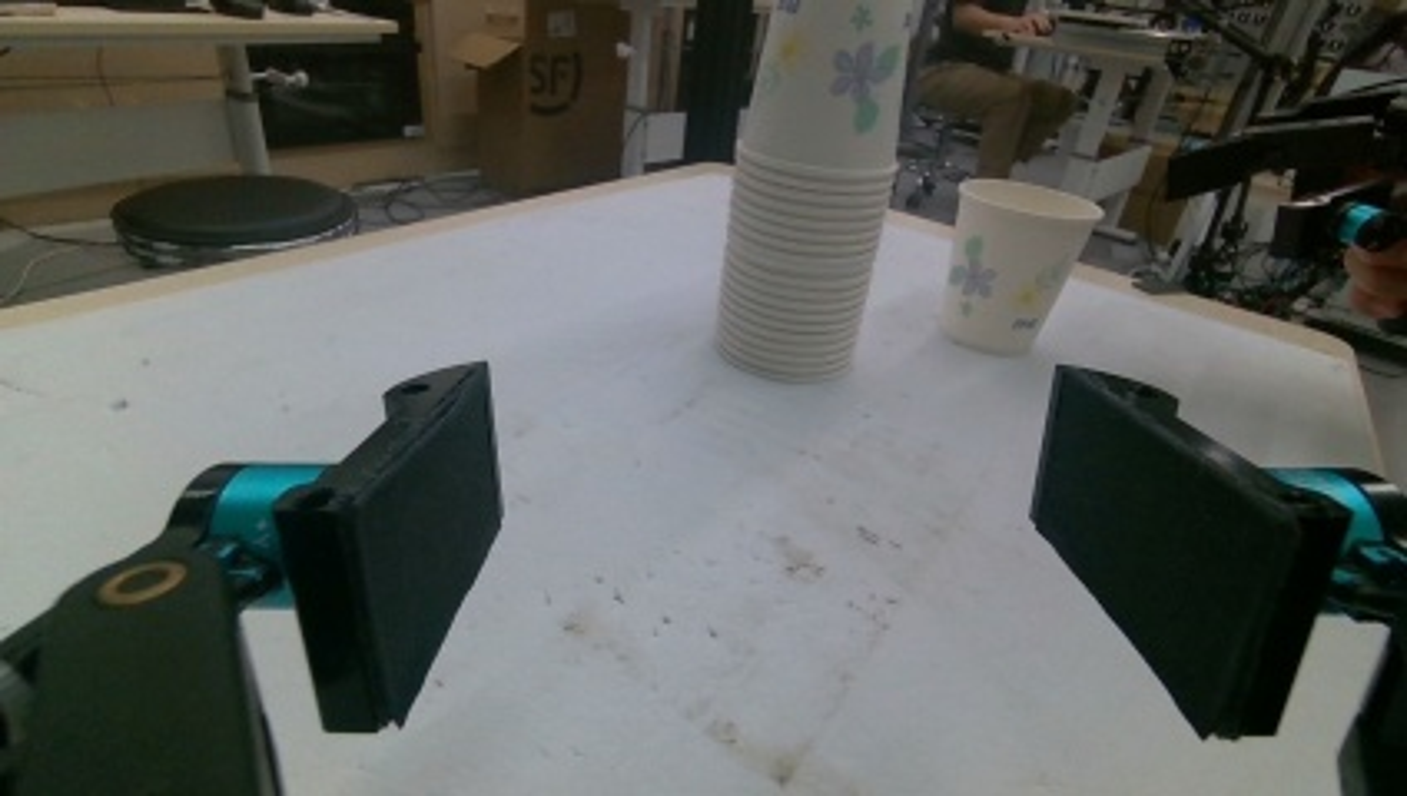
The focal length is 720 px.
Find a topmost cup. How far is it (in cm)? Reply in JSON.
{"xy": [827, 87], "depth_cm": 28.6}
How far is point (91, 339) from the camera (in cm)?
31.1
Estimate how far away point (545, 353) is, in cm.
34.4
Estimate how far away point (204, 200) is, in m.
1.071
